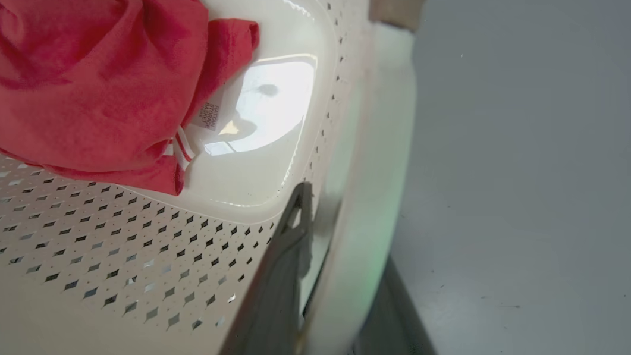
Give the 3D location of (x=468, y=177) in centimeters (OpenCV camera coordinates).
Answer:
(15.2, 0.0, 28.7)

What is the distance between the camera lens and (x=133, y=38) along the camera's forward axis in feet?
0.599

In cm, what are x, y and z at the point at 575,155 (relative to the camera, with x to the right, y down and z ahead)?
(26.0, -2.2, 28.0)

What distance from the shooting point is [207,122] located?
25.7 cm

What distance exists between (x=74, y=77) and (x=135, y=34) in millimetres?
45

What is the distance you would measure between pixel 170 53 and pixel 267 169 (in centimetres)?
11.9

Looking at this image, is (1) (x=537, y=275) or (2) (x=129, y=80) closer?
(2) (x=129, y=80)

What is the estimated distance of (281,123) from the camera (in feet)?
0.840

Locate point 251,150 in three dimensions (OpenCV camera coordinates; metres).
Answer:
(-0.057, -0.025, 0.264)

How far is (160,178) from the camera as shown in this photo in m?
0.250

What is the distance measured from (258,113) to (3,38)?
6.29 inches

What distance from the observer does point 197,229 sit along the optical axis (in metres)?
0.256

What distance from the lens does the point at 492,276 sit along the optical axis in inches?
12.65

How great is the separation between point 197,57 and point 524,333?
1.501 feet

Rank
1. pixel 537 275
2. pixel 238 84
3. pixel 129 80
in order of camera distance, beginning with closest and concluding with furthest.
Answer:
pixel 129 80 < pixel 238 84 < pixel 537 275

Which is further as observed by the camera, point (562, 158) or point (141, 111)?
point (562, 158)

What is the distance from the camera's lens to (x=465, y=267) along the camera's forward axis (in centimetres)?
31.7

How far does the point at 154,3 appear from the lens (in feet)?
0.639

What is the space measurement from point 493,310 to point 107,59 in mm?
433

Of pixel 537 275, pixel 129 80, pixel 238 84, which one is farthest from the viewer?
pixel 537 275

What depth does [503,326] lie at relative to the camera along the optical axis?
0.342 m

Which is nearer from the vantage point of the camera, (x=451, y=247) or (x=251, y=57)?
(x=251, y=57)

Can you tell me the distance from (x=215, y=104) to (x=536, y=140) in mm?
302
